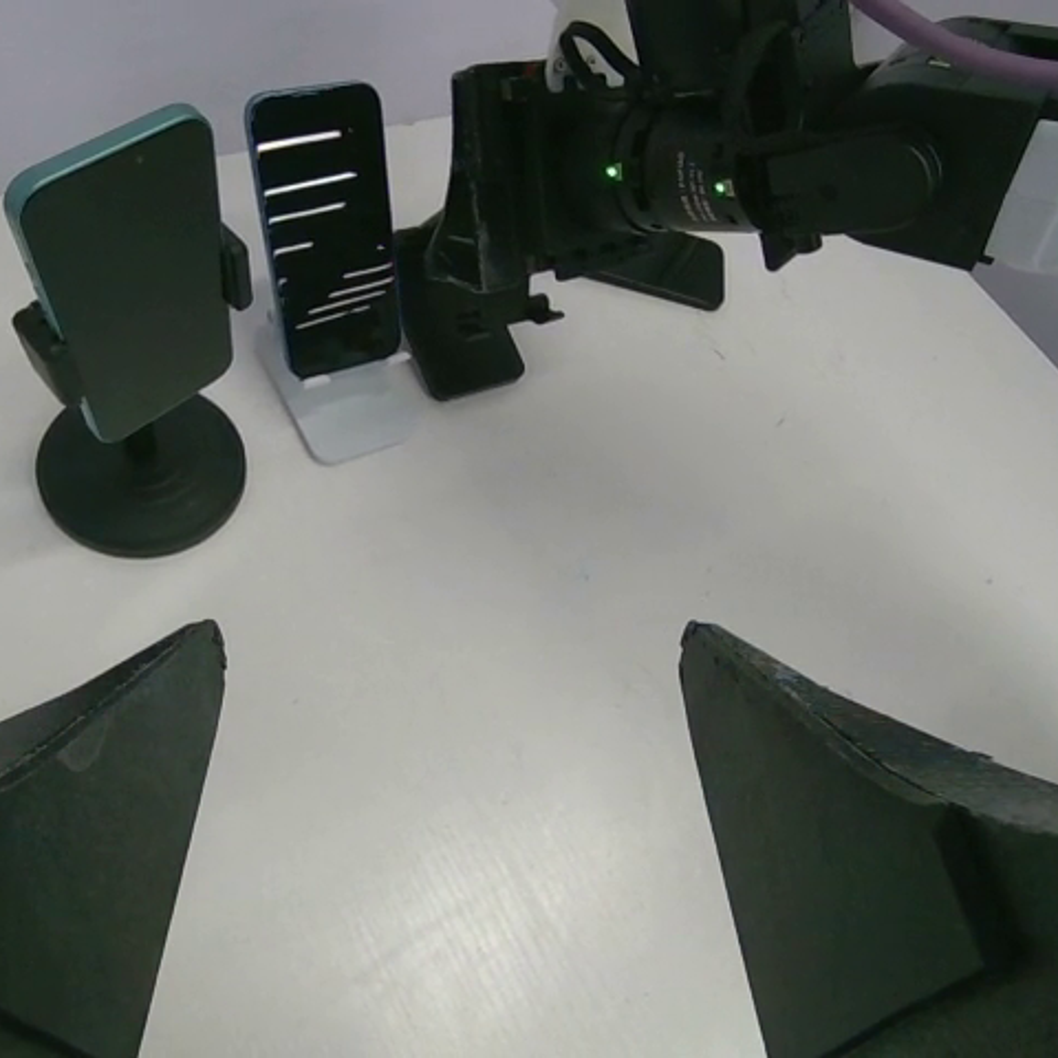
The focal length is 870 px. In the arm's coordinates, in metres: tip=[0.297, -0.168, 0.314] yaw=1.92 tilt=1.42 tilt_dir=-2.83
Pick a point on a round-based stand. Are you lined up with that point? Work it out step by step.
Round-based stand: at (148, 488)
Going straight down, the gripper lands at: (328, 895)
Error right in the image ≈ -0.114 m
Error up in the image ≈ 0.202 m
Image right, in the arm's axes = (cos(yaw), sin(yaw)) = (cos(1.92), sin(1.92)) = (-0.342, 0.940)
Image up, in the arm's axes = (-sin(yaw), cos(yaw)) = (-0.940, -0.342)
Move = error right · image right + error up · image up = -0.114 · (-0.342, 0.940) + 0.202 · (-0.940, -0.342) = (-0.151, -0.176) m
Goal = tip + move = (0.297, -0.168) + (-0.151, -0.176) = (0.146, -0.344) m
Distance to move = √((-0.151)² + (-0.176)²) = 0.232 m
Lined up (within 0.02 m)? 0.232 ≥ 0.02, so no
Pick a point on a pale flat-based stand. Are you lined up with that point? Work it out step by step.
Pale flat-based stand: at (342, 415)
Going straight down, the gripper lands at: (328, 895)
Error right in the image ≈ -0.013 m
Error up in the image ≈ 0.274 m
Image right, in the arm's axes = (cos(yaw), sin(yaw)) = (cos(1.92), sin(1.92)) = (-0.342, 0.940)
Image up, in the arm's axes = (-sin(yaw), cos(yaw)) = (-0.940, -0.342)
Move = error right · image right + error up · image up = -0.013 · (-0.342, 0.940) + 0.274 · (-0.940, -0.342) = (-0.253, -0.106) m
Goal = tip + move = (0.297, -0.168) + (-0.253, -0.106) = (0.044, -0.274) m
Distance to move = √((-0.253)² + (-0.106)²) = 0.274 m
Lined up (within 0.02 m)? 0.274 ≥ 0.02, so no
